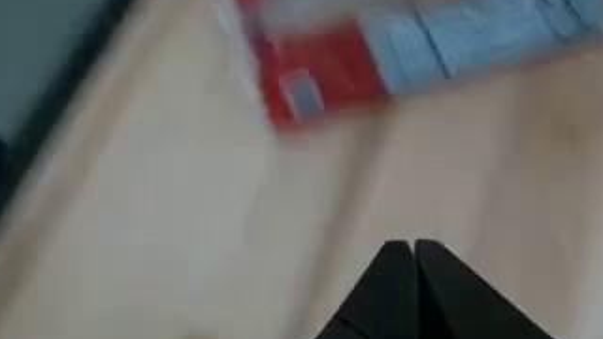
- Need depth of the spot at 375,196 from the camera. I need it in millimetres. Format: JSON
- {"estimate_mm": 258}
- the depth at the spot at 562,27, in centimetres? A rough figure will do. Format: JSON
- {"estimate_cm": 28}
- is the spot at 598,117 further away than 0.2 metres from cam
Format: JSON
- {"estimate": true}
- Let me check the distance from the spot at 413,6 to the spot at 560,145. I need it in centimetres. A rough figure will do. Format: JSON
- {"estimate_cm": 10}
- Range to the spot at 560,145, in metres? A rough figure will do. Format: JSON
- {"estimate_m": 0.26}
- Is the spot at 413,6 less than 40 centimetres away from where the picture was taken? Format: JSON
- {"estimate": true}
